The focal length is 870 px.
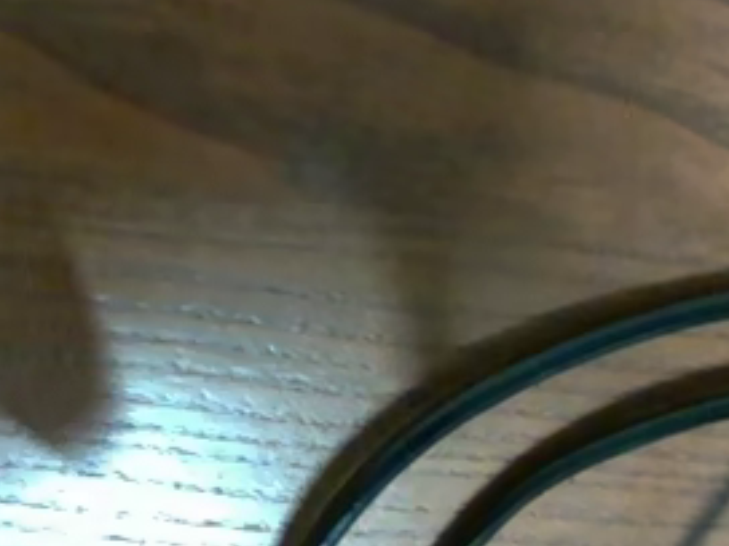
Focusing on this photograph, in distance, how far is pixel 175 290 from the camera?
0.11 metres

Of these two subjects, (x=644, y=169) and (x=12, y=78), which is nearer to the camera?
(x=12, y=78)

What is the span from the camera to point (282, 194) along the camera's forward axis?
108 millimetres

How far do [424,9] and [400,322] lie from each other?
0.04 metres

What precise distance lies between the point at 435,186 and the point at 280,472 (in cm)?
4.4

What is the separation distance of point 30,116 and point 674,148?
0.08 metres

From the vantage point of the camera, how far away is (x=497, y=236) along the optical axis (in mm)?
117

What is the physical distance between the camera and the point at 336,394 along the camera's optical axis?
0.12 meters

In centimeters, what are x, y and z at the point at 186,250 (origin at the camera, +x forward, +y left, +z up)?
(10.7, 2.2, 0.3)

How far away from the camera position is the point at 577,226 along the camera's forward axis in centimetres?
11.9

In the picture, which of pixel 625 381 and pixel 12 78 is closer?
pixel 12 78

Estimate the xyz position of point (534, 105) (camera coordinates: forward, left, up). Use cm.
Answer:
(11.4, -2.1, 2.1)

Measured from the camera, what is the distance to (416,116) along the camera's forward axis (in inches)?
4.34

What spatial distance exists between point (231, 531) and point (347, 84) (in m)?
0.06

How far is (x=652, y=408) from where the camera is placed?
13.0cm

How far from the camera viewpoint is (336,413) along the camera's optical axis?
0.12 meters

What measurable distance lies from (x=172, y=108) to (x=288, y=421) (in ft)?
0.14

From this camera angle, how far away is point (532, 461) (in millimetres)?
128

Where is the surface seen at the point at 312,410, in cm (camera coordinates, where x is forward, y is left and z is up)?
(11.7, 0.7, -1.9)
